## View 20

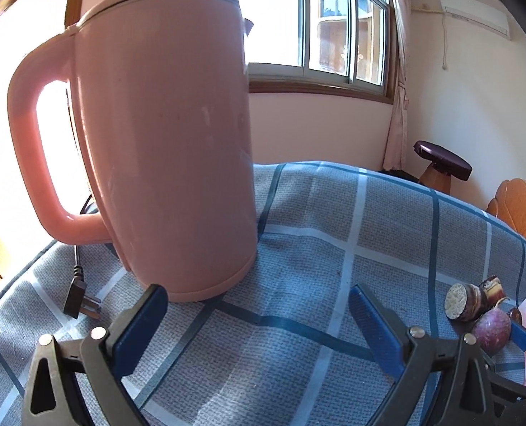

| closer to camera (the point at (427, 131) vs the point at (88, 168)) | the point at (88, 168) |
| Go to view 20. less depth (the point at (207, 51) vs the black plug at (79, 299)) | the point at (207, 51) |
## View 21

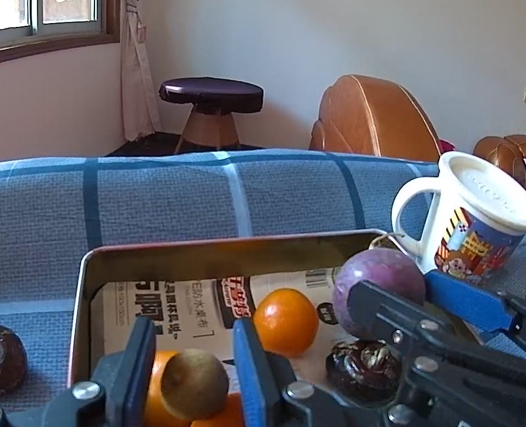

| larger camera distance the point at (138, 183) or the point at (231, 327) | the point at (138, 183) |
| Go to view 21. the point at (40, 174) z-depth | 0.20 m |
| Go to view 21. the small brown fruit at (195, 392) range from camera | 0.10 m |
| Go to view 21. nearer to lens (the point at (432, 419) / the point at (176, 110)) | the point at (432, 419) |
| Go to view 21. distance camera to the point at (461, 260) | 0.23 m |
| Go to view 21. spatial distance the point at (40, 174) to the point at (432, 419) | 0.26 m |
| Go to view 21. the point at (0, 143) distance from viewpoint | 1.08 m |
